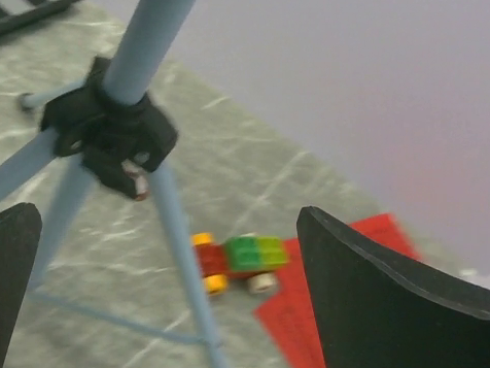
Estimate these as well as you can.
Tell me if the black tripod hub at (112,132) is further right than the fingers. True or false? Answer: False.
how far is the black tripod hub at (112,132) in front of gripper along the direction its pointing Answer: Approx. 2.0 in.
